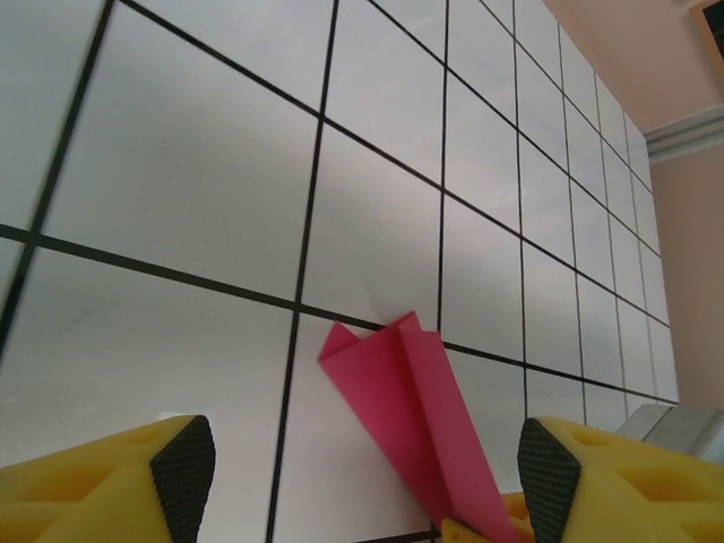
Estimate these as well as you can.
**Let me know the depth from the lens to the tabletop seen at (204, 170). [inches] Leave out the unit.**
7.1

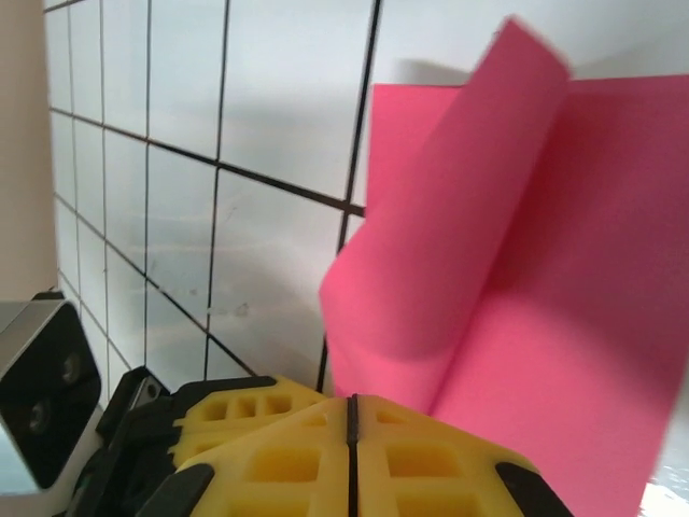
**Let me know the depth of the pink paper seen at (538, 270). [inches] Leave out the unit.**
4.4

